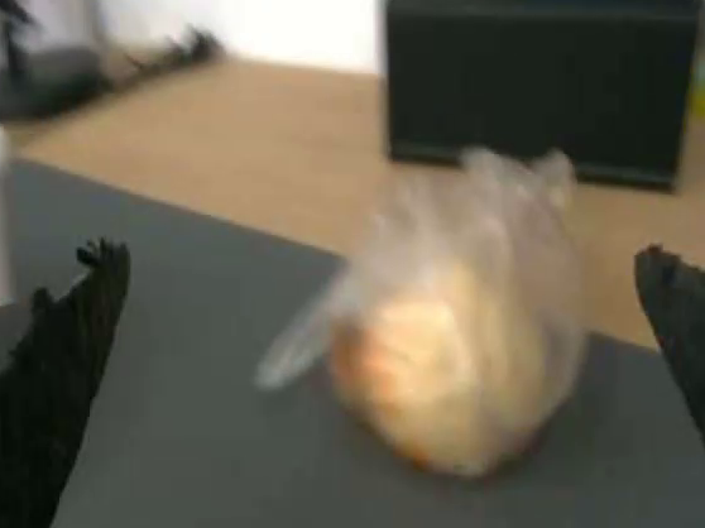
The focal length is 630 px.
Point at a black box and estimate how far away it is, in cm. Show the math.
Location: (540, 63)
Endpoints: (383, 41), (691, 76)
Span in the image = sqrt((691 - 383)^2 + (76 - 41)^2) = 310 px
True span ≈ 19.5 cm
Depth = focal length * true span / span in the image = 630 * 19.5 / 310 = 39.6 cm
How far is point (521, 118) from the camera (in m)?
0.425
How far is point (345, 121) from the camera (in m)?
0.556
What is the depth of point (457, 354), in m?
0.236
